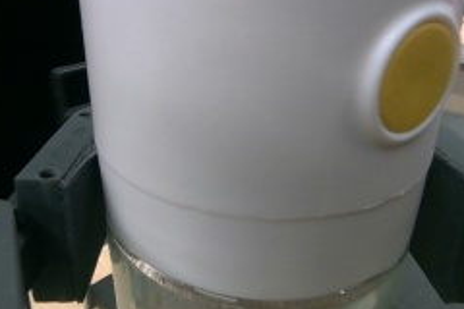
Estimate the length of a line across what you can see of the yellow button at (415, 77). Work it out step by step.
Physical span ≈ 1.5 cm
Endpoints: (389, 130), (443, 23)
Span in pixels = sqrt((443 - 389)^2 + (130 - 23)^2) = 120 px
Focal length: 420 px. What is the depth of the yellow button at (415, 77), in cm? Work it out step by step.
Distance = focal length * physical span / span in pixels = 420 * 1.5 / 120 = 5.2 cm
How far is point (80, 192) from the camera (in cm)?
7.3
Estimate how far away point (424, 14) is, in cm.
5.0
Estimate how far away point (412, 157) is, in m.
0.06
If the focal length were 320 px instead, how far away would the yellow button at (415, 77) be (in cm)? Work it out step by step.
Distance = focal length * physical span / span in pixels = 320 * 1.5 / 120 = 4.0 cm
